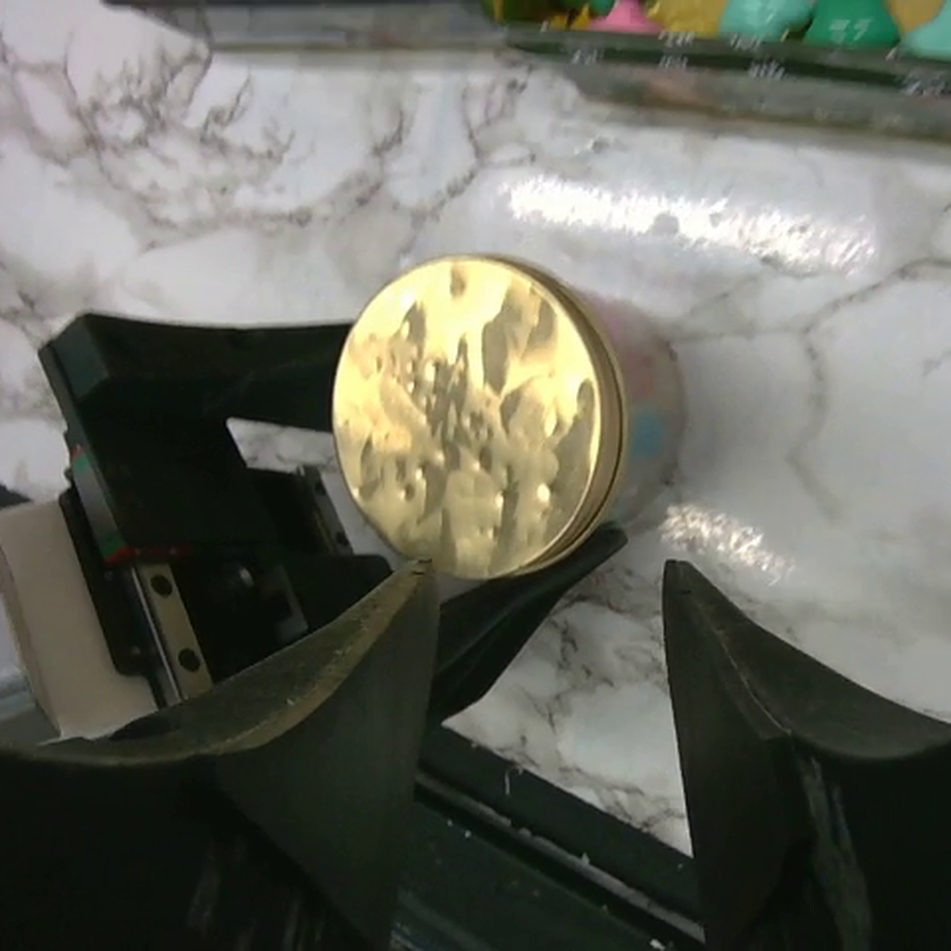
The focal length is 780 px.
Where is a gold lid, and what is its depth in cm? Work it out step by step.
Position in the image: (480, 387)
Edges: (478, 258), (478, 577)
Apparent size = 577 − 258 = 319 px
Actual size ≈ 7.9 cm
Distance = focal length × actual size ÷ apparent size = 780 × 7.9 ÷ 319 = 19.3 cm
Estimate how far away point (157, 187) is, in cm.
33.1
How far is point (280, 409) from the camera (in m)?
0.233
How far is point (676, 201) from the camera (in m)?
0.233
